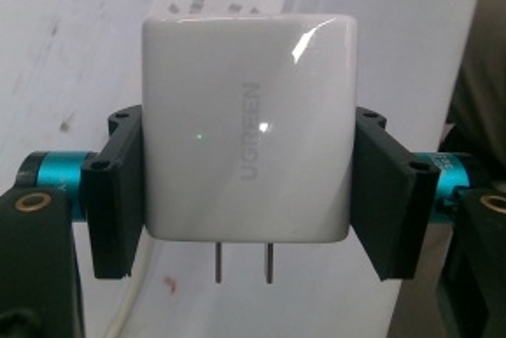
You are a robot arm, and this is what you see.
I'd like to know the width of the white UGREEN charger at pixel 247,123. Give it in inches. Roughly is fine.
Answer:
2 inches.
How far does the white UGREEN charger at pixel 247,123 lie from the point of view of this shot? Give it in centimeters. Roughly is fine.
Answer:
9 centimeters.
